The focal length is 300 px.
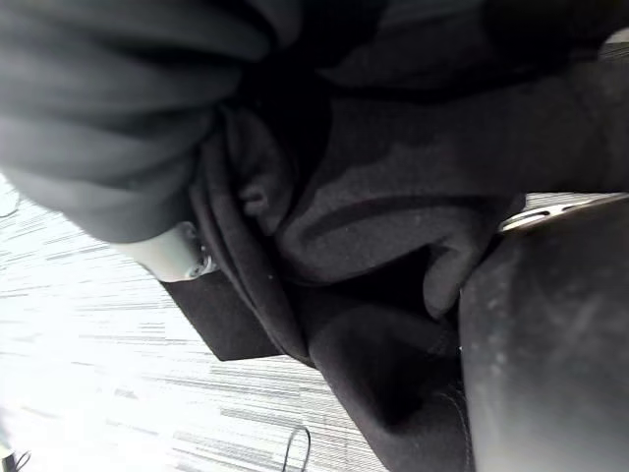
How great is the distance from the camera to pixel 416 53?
7.5 centimetres

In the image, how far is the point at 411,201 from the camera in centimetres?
7.4

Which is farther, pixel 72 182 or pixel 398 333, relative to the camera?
pixel 398 333

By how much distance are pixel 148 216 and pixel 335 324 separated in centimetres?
5.5

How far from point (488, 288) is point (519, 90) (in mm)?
47

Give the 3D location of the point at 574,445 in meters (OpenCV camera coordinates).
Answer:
(0.069, 0.051, 0.074)

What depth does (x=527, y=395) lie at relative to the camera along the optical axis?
3.32 inches

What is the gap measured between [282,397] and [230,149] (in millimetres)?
813

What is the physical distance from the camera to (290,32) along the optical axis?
5.7 centimetres

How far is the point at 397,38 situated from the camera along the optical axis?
0.074 m

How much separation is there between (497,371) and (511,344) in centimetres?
2.0

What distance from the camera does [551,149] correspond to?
71mm

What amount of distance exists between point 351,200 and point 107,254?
1.140 metres

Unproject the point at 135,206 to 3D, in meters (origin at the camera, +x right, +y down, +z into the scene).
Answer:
(-0.039, -0.010, 0.068)

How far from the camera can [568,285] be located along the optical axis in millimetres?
62

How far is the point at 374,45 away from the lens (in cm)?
7.5

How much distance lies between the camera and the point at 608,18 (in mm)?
75

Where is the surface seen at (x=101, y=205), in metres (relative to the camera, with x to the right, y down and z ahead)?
(-0.046, -0.009, 0.066)

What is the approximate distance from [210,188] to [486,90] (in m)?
0.071
